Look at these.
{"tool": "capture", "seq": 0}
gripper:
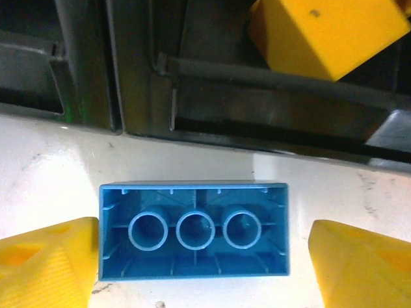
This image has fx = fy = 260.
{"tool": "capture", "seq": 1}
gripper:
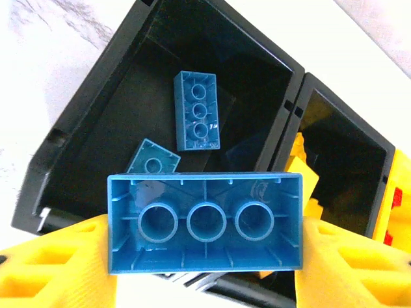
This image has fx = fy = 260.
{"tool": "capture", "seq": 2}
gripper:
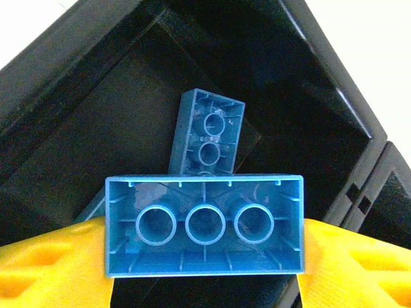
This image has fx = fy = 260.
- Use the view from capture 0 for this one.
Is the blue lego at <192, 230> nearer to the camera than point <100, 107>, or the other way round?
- Closer: point <100, 107>
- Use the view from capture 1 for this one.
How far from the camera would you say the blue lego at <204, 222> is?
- Close to 9.3 cm.
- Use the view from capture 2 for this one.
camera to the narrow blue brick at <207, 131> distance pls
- The camera is 14.0 cm from the narrow blue brick at <207, 131>.
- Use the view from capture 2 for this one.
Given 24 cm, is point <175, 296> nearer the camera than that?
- yes
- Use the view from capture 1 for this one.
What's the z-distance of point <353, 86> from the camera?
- 33.2 cm, roughly.
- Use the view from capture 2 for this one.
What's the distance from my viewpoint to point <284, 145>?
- Point <284, 145> sits about 15.7 cm away.
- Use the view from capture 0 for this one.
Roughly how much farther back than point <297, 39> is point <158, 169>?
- Roughly 2.5 cm farther from the camera.
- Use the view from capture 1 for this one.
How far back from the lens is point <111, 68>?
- Maybe 13.0 cm.
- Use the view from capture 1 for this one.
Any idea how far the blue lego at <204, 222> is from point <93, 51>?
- The distance is about 17.5 cm.
